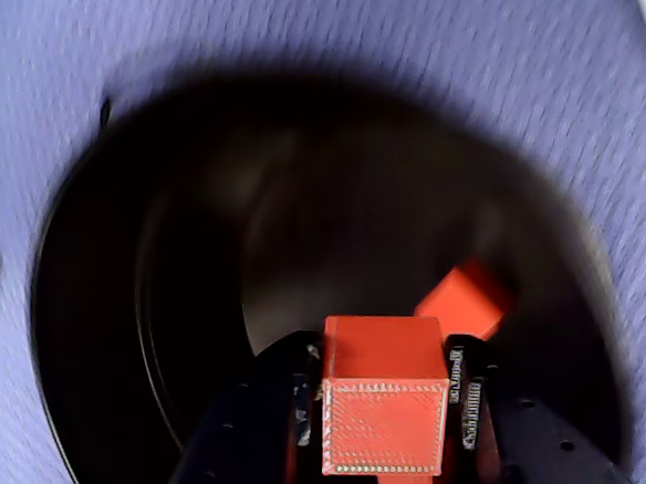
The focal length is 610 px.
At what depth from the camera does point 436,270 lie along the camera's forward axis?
0.689 feet

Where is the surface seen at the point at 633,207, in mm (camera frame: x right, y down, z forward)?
(97, -11, 170)

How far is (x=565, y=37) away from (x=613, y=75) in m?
0.020

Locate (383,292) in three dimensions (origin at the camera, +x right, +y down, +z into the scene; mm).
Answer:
(22, 18, 219)

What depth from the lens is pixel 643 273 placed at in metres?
0.171

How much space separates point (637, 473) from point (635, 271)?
0.079 m

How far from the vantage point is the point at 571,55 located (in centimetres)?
17.0

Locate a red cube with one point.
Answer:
(384,404)

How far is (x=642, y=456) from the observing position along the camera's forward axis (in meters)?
0.180

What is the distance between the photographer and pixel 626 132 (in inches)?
6.53

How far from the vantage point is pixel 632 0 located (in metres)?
0.156

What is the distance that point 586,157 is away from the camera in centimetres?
17.5

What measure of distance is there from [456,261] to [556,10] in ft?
0.307

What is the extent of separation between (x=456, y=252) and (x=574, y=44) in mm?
83

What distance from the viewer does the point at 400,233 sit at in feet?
0.700

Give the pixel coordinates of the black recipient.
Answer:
(135, 244)
